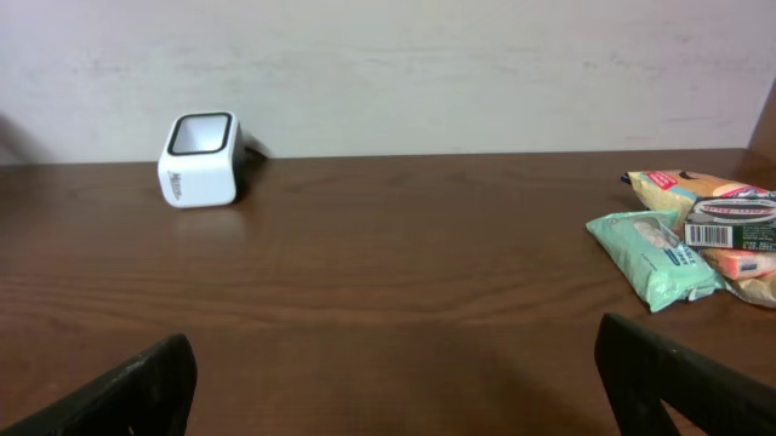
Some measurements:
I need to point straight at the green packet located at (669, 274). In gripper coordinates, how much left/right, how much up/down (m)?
The in-plane displacement from the gripper axis to the green packet located at (669, 274) amounts to 0.233 m to the right and 0.105 m down.
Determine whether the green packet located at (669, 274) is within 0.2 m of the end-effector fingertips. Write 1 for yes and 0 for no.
0
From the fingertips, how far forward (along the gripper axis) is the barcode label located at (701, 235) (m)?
The barcode label located at (701, 235) is 0.221 m ahead.
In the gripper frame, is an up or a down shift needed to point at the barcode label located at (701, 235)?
To aim directly at the barcode label located at (701, 235), the end effector must shift, in its own frame, down.
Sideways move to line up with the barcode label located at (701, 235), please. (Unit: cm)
Looks like 26.5 cm to the right.
